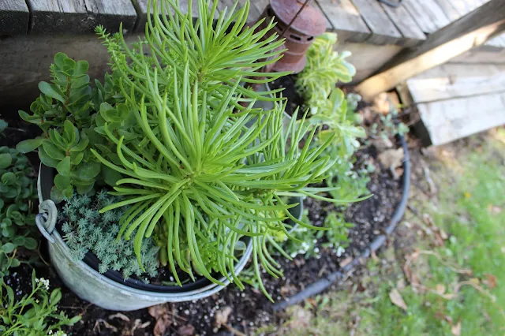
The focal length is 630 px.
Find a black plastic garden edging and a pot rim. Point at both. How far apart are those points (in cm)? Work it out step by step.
Black plastic garden edging: at (366, 253), depth ~ 130.4 cm
Pot rim: at (124, 287), depth ~ 77.9 cm
Gap in the image plane ~ 39.4 cm
Depth gap = 130.4 - 77.9 = 52.5 cm
Total distance = sqrt(gap in the image plane**2 + depth gap**2) = sqrt(39.4**2 + 52.5**2) = 65.6 cm
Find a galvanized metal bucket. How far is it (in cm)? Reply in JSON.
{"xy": [100, 282], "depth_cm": 77.8}
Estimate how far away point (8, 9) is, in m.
0.805
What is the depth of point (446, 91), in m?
1.628
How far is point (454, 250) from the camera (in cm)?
146.6
